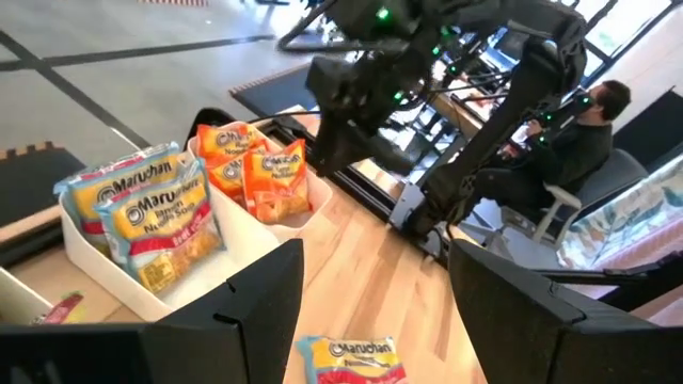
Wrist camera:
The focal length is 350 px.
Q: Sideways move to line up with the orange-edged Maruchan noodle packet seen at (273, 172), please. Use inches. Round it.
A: Taken left-right from the claw, the orange-edged Maruchan noodle packet seen at (273, 172) is located 4 inches left.
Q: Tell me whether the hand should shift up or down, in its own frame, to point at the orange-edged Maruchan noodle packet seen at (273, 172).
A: In the tool frame, pointing straight at the orange-edged Maruchan noodle packet seen at (273, 172) requires the gripper to move down.
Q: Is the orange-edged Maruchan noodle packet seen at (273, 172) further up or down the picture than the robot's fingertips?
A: In the picture, the orange-edged Maruchan noodle packet seen at (273, 172) appears further up.
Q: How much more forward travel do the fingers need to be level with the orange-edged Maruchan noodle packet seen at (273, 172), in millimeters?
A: The orange-edged Maruchan noodle packet seen at (273, 172) lies ahead of the gripper tips, along the gripper axis, by 369 millimeters.
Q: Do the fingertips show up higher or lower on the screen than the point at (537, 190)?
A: In the picture, the fingertips appear lower than the point at (537, 190).
